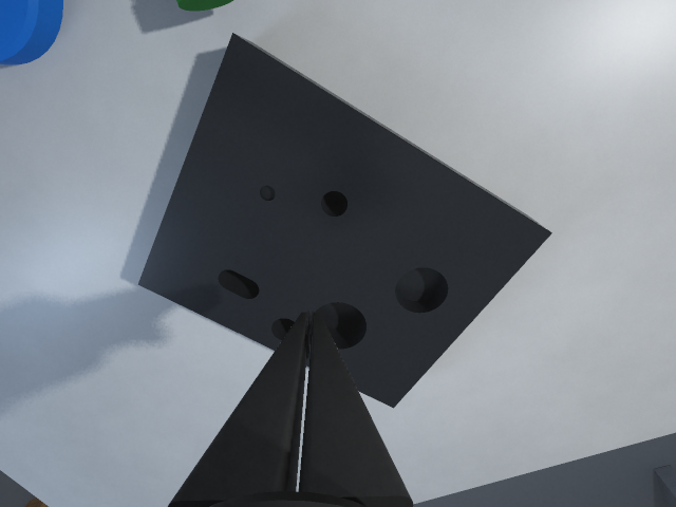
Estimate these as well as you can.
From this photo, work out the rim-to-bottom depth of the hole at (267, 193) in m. about 0.004 meters
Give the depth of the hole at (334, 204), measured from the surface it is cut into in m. about 0.023 meters
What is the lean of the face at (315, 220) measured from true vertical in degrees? about 90 deg
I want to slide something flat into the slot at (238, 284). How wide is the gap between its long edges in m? about 0.015 meters
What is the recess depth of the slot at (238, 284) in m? about 0.018 meters
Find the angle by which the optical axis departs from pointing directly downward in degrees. about 24 deg
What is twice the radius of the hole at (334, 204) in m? about 0.016 meters
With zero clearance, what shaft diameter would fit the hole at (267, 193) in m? about 0.009 meters
